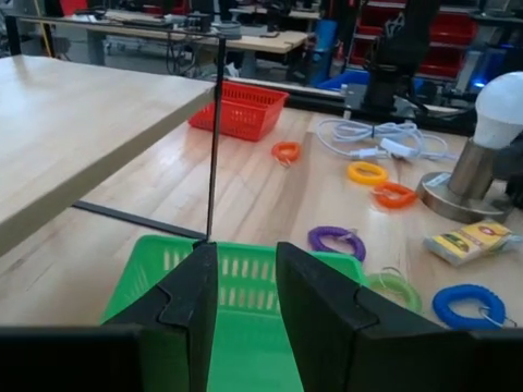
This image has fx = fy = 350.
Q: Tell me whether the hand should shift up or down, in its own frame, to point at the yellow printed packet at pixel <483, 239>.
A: down
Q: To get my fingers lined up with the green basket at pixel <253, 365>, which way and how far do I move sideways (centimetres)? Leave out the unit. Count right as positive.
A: 1.4
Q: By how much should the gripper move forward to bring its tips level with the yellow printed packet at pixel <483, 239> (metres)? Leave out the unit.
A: 0.208
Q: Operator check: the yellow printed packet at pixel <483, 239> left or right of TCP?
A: right
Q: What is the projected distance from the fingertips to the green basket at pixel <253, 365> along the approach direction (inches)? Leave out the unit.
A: 3.5
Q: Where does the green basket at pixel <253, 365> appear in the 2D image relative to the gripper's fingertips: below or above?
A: below
